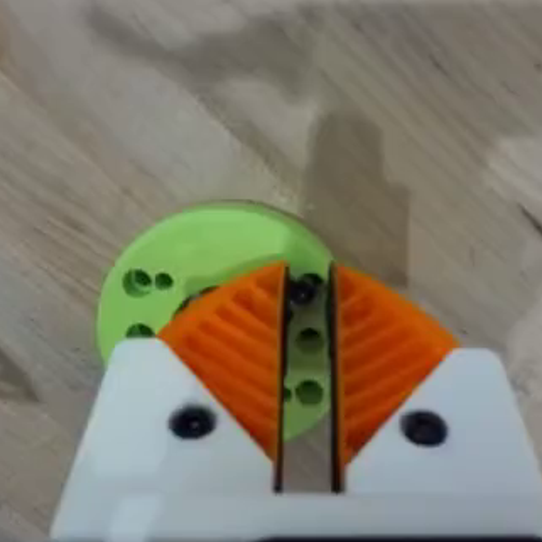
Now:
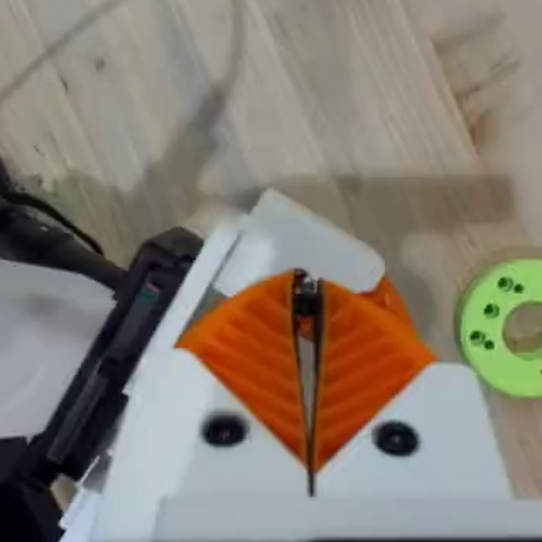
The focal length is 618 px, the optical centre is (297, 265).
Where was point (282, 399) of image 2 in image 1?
on the gripper
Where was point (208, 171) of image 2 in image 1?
out of view
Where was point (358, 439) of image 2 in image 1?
on the gripper
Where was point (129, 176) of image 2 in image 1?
out of view
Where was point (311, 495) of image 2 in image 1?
on the gripper
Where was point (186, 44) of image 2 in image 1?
out of view
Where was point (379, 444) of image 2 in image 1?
on the gripper
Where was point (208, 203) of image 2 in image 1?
out of view
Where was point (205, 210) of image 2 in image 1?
out of view
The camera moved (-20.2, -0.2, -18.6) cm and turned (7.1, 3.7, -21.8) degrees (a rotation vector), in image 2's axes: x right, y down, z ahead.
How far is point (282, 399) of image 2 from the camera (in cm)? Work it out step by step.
In image 1: it moves with the camera, so can't triangulate
Depth by eye: about 13.1 cm
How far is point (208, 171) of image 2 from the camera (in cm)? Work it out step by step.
In image 1: out of view, so can't triangulate
Depth by eye: about 40.4 cm
